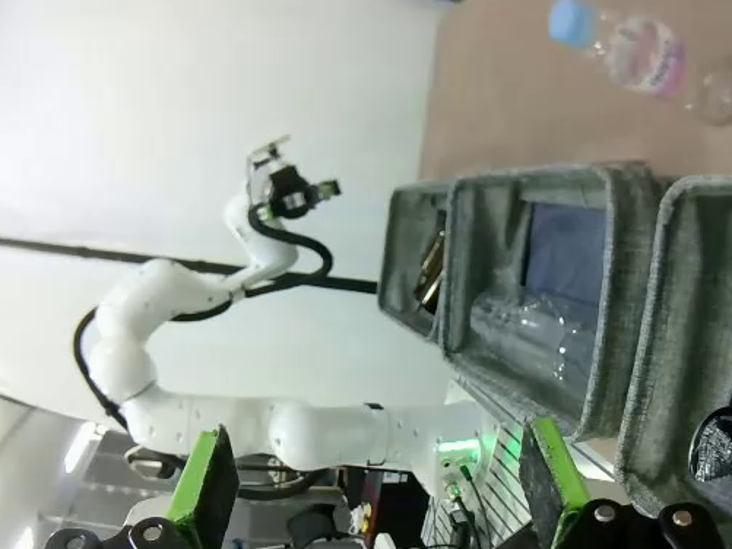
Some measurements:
<question>How far away does point column 209, row 72 sit from the point where this was shot, in meters? Answer in a sentence.</question>
<answer>Measured from the camera, point column 209, row 72 is 1.32 metres away.</answer>
<question>I need to know which of point column 47, row 470 and point column 84, row 438 is farther from the camera. Answer in a sentence.</question>
<answer>Measured from the camera, the farther of point column 47, row 470 and point column 84, row 438 is point column 84, row 438.</answer>
<question>Need depth of point column 519, row 92 from the camera. Measure in meters. Answer in a sentence.</question>
<answer>The range from the camera to point column 519, row 92 is 0.68 metres.</answer>
<question>Hey, which is nearer the camera, point column 455, row 349 or point column 674, row 88? Answer in a sentence.</question>
<answer>Depth-wise, of point column 455, row 349 and point column 674, row 88, the nearer is point column 674, row 88.</answer>
<question>Find the distance between point column 174, row 362 and the camera. Measure in meters. Answer in a sentence.</question>
<answer>The distance between the lens and point column 174, row 362 is 1.43 metres.</answer>
<question>Find the distance between point column 174, row 362 and point column 455, row 349. Measure in meters. Answer in a sentence.</question>
<answer>A straight line from point column 174, row 362 to point column 455, row 349 would be 1.05 metres long.</answer>
